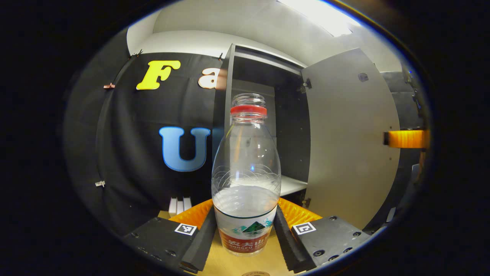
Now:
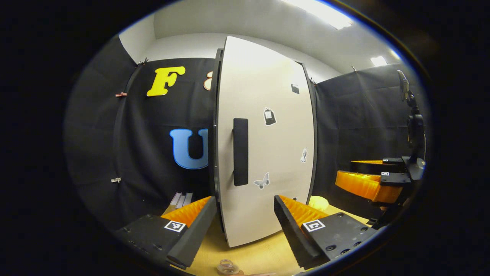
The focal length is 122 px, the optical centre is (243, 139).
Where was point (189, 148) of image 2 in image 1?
[180, 149]
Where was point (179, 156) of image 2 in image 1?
[169, 157]
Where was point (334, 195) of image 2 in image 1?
hidden
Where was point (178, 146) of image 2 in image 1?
[168, 146]
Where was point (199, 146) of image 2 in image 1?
[191, 146]
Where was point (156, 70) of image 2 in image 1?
[149, 63]
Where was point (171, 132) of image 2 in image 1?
[161, 130]
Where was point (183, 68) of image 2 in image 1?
[178, 62]
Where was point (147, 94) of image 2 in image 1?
[137, 87]
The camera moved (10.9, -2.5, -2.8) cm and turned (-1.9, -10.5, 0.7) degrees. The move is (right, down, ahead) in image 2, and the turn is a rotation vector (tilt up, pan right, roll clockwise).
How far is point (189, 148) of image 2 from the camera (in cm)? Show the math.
Same point in image 1: (180, 149)
Lens distortion: too large to triangulate
Depth by eye ≈ 74.2 cm
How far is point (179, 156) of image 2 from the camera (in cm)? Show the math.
Same point in image 1: (169, 157)
Lens distortion: too large to triangulate
Depth by eye ≈ 71.6 cm
